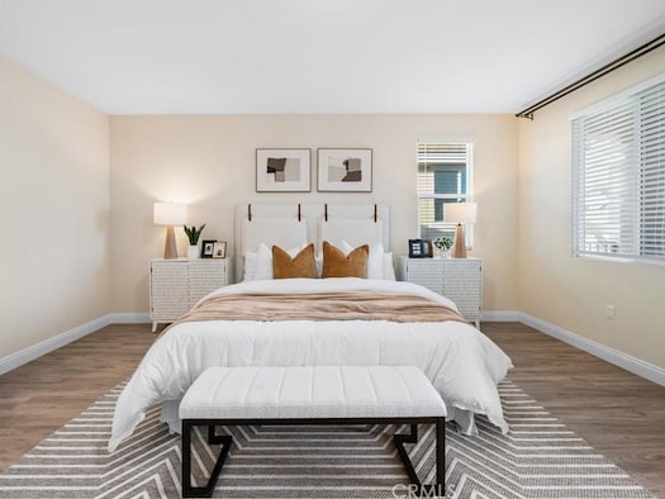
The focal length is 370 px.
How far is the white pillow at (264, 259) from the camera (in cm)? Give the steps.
Opposite edges: (262, 243), (262, 280)
Physical size ≈ 38.9 cm
Size in the image = 280 − 243 = 37 px
Depth = focal length × physical size ÷ size in the image = 370 × 38.9 ÷ 37 = 389.0 cm
